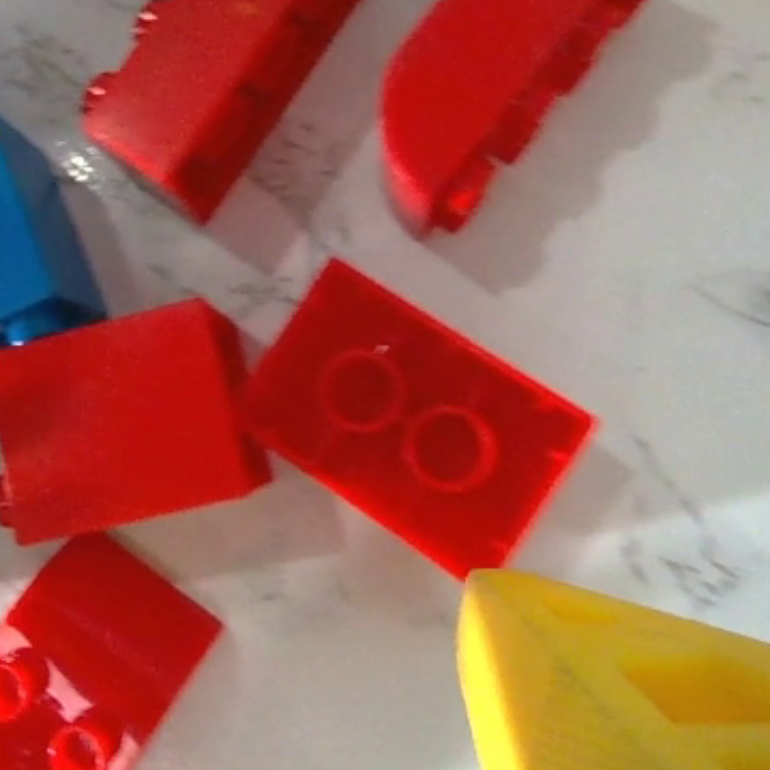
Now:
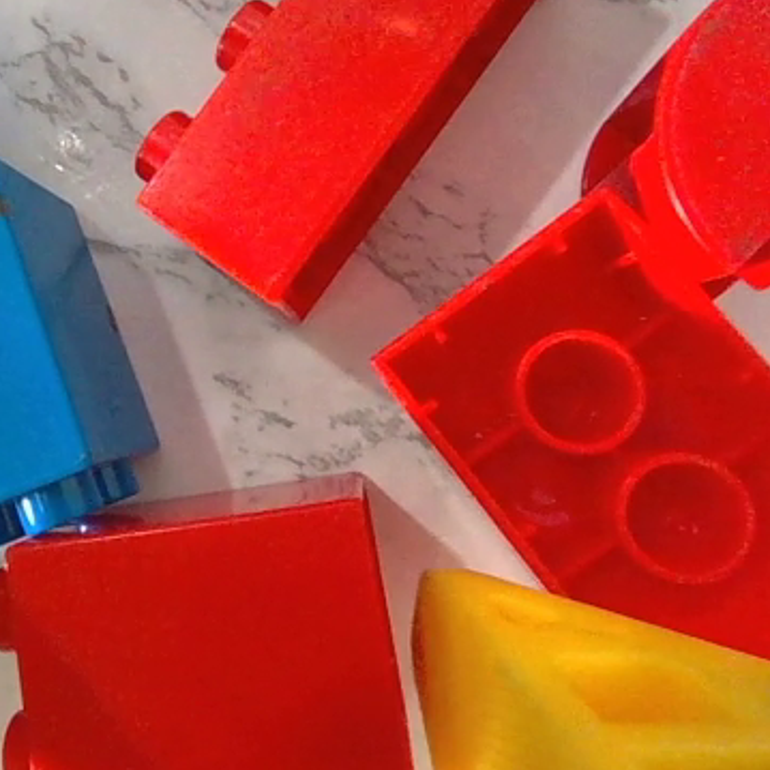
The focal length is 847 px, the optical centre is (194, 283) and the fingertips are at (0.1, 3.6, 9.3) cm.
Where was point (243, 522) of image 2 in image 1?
[137, 322]
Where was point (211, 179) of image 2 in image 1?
[129, 113]
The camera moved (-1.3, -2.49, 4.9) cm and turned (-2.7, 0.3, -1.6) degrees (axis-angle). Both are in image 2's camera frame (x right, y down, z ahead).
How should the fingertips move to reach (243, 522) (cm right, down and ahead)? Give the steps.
Same point in image 1: (137, 322)
Lens distortion: small
With the camera's turn undone = (137, 322) rotated by (2.7, -0.3, 1.6) degrees = (132, 280)
Shift in y = 280 - 522 = -242 px
Pixels from centre = 280 - 283 = -3 px
Depth = (focal length · move down - pixels from centre · move ahead) / shift = (847 · (-2.49) - (-3) · 4.9) / (-242) = (-2109.03 - (-14.7)) / (-242) = -2094.33 / (-242) = 8.7 cm
Right of the camera = (x - centre x) · depth / focal length = (243 - 194) · 8.7 / 847 = 0.5 cm
Down from the camera = (y - centre y) · depth / focal length = (522 - 283) · 8.7 / 847 = 2.5 cm
Offset = (right, down, depth) - fingertips = (0.5, 2.5, 8.7) - (0.1, 3.6, 9.3) = (0.4, -1.1, -0.6) cm
Between the fingers? maybe
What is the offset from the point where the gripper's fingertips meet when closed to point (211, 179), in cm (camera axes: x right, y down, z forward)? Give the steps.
Same point in image 1: (129, 113)
Lens distortion: small
With the camera's turn undone = (129, 113) rotated by (2.7, -0.3, 1.6) degrees = (129, 69)
Shift in y = 69 - 179 = -110 px
Pixels from centre = 69 - 283 = -214 px
Depth = (focal length · move down - pixels from centre · move ahead) / shift = (847 · (-2.49) - (-214) · 4.9) / (-110) = (-2109.03 - (-1048.6)) / (-110) = -1060.43 / (-110) = 9.6 cm
Right of the camera = (x - centre x) · depth / focal length = (211 - 194) · 9.6 / 847 = 0.2 cm
Down from the camera = (y - centre y) · depth / focal length = (179 - 283) · 9.6 / 847 = -1.2 cm
Offset = (right, down, depth) - fingertips = (0.2, -1.2, 9.6) - (0.1, 3.6, 9.3) = (0.1, -4.8, 0.3) cm
Between the fingers? no
